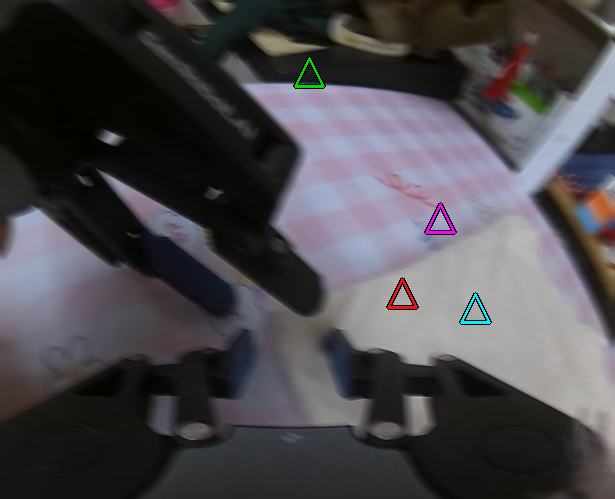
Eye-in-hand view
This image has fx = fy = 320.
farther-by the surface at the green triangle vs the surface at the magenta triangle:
6.6cm
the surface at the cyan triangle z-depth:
23.1cm
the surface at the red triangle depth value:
21.7cm
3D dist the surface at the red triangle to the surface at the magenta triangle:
10.2cm
